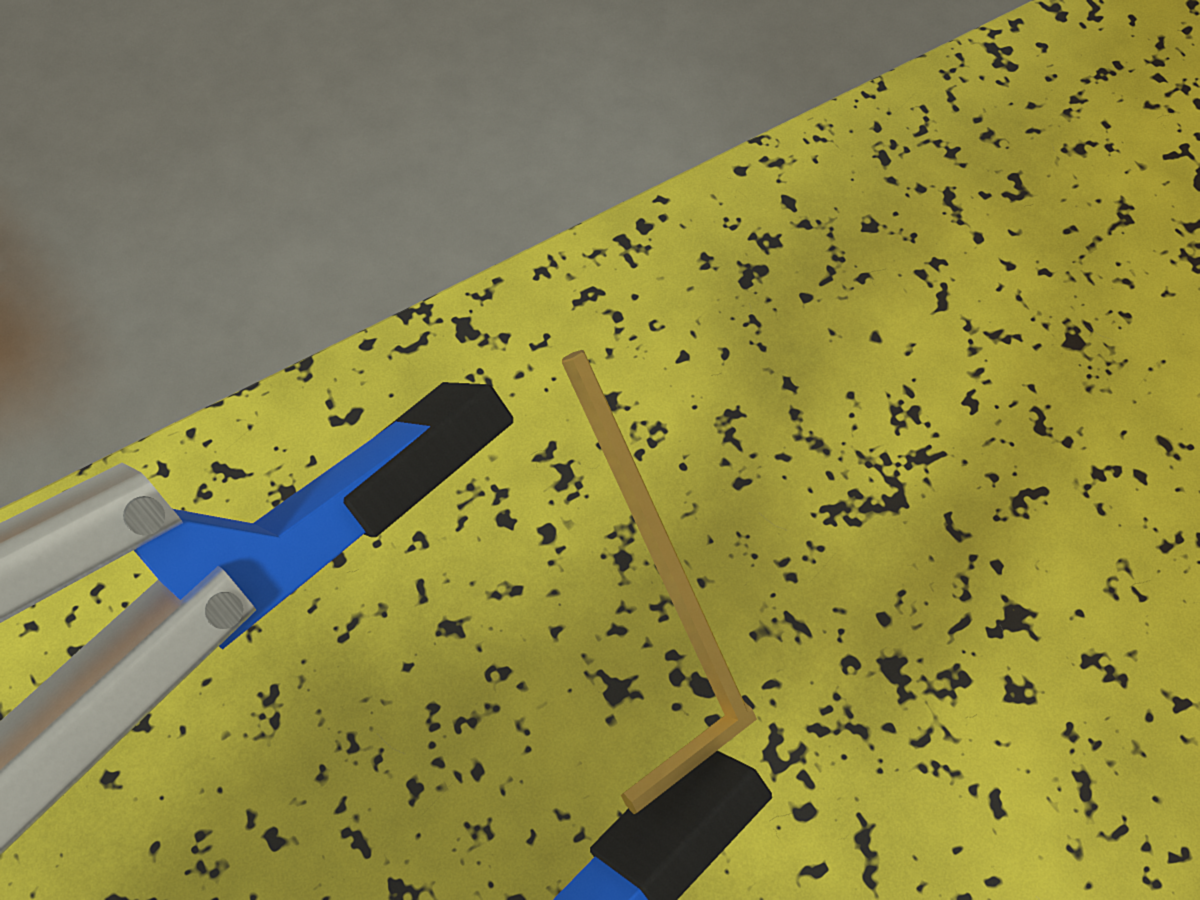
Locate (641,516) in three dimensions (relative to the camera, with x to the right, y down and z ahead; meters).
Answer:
(0.006, 0.010, 0.192)

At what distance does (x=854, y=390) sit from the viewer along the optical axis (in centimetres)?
49.2

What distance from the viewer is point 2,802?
14.4 centimetres

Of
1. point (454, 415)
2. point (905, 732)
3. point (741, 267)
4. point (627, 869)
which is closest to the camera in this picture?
point (454, 415)

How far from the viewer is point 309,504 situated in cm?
16.5

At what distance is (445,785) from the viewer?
424 mm

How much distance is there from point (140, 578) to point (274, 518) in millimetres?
314

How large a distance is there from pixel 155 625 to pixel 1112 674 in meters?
0.377

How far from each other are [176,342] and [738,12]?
847 mm

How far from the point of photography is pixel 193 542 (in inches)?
6.09

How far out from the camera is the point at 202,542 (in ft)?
0.509

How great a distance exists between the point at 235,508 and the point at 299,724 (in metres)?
0.087

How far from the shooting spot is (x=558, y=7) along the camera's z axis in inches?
66.39

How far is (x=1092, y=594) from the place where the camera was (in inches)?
17.93

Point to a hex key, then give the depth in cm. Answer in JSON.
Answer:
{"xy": [674, 585], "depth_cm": 19.5}

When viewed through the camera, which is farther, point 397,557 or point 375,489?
point 397,557

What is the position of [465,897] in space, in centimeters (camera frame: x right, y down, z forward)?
(-4.3, 14.5, 40.8)

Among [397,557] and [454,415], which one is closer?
[454,415]
